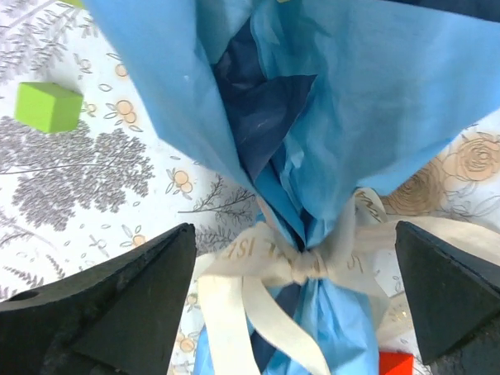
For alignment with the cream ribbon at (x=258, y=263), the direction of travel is left.
